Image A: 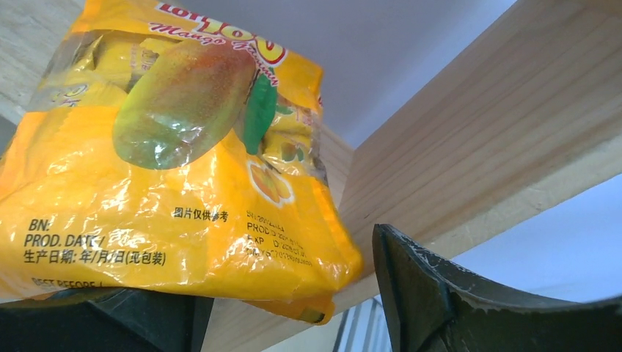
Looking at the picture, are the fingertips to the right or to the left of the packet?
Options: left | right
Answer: right
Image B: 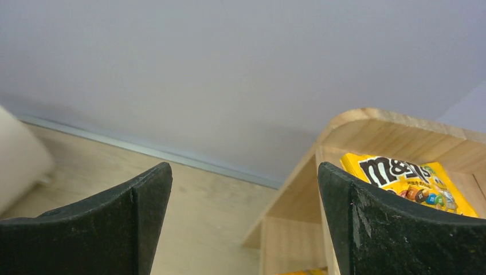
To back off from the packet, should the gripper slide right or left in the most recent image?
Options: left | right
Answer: left
